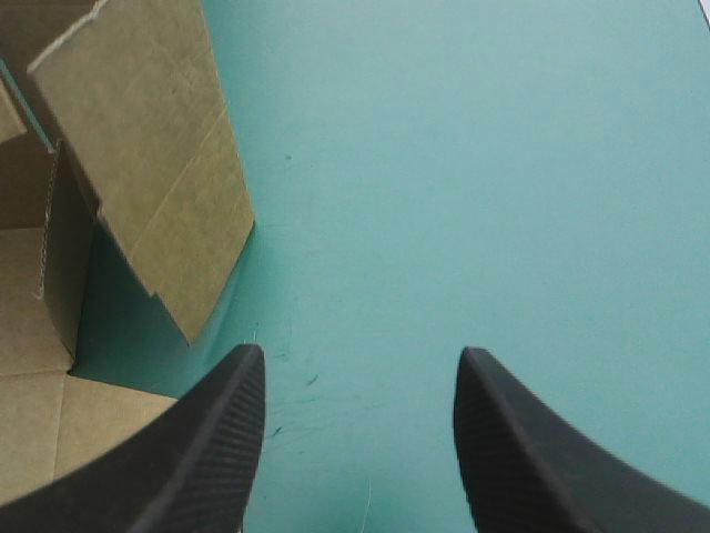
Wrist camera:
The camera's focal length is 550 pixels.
the teal-green cover at x=465, y=167 camera depth (millimeters):
385
estimated depth of point x=332, y=46 (millimeters):
438
closer one (point x=267, y=496, point x=531, y=103):
point x=267, y=496
point x=597, y=111 depth (millimeters):
411
